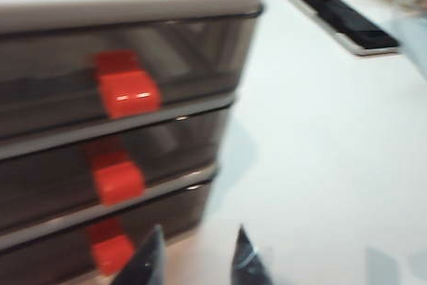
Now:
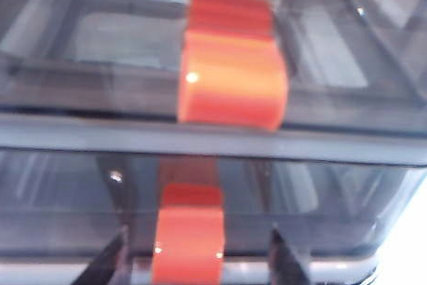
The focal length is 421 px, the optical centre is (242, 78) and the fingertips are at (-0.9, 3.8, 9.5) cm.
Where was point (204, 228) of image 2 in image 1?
[124, 172]
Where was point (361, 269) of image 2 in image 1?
[209, 171]
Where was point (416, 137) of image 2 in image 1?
[218, 93]
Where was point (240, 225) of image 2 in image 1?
[140, 167]
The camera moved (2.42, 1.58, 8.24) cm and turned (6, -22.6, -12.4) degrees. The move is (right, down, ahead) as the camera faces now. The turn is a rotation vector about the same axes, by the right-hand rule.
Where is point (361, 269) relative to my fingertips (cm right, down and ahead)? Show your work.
In image 1: (209, 171)
Lens distortion: too large to triangulate
Estimated depth ≈ 12.5 cm
Right of the camera = (x - centre x) * depth / focal length = (361 - 242) * 12.5 / 421 = 3.5 cm
Down from the camera = (y - centre y) * depth / focal length = (269 - 78) * 12.5 / 421 = 5.7 cm
From the fingertips = (right, down, depth) - fingertips = (3.5, 5.7, 12.5) - (-0.9, 3.8, 9.5) = (4.4, 1.9, 3.0) cm
If I closed now, would that point be between the fingertips? no
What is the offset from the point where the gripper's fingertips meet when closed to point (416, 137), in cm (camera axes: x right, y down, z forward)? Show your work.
In image 1: (218, 93)
Lens distortion: too large to triangulate
Estimated depth ≈ 9.3 cm
Right of the camera = (x - centre x) * depth / focal length = (416 - 242) * 9.3 / 421 = 3.8 cm
Down from the camera = (y - centre y) * depth / focal length = (137 - 78) * 9.3 / 421 = 1.3 cm
From the fingertips = (right, down, depth) - fingertips = (3.8, 1.3, 9.3) - (-0.9, 3.8, 9.5) = (4.7, -2.5, -0.2) cm
If I closed now, would that point be between the fingertips? no
